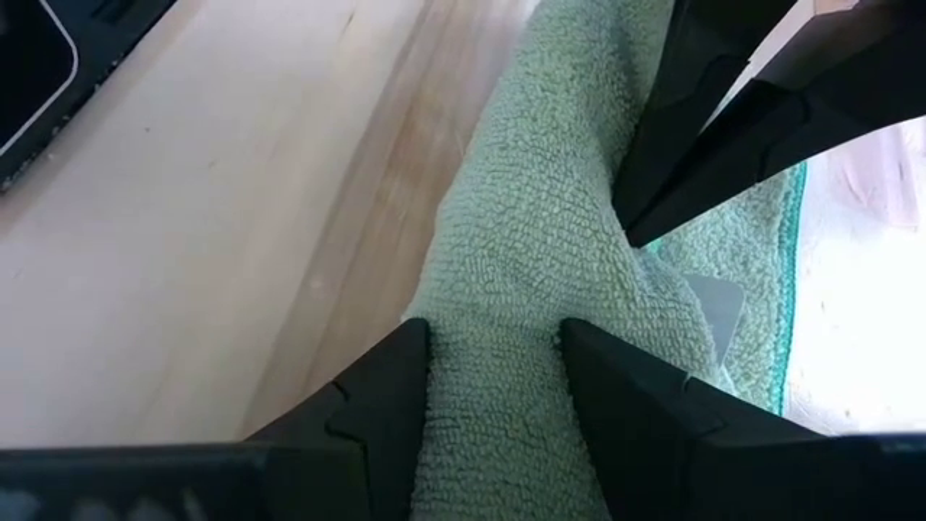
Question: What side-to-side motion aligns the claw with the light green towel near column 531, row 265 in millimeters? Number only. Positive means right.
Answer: 5

